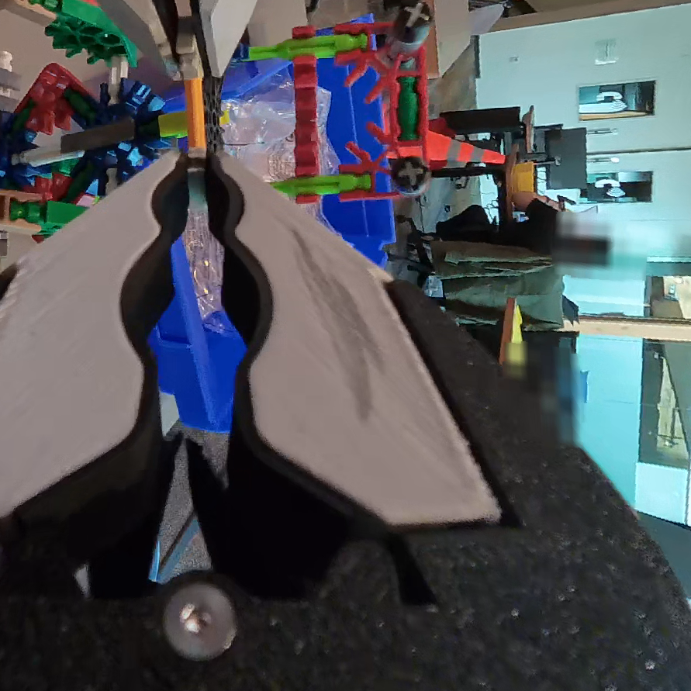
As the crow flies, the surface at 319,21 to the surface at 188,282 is 280.9 cm.
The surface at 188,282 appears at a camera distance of 34.6 cm.
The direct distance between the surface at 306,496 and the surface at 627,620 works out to 3.0 cm.
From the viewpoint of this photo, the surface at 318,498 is 7.2 cm away.
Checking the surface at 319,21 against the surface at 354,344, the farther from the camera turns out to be the surface at 319,21.
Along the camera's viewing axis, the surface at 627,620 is 6.9 cm out.
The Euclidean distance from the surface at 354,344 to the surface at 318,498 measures 2.4 cm.
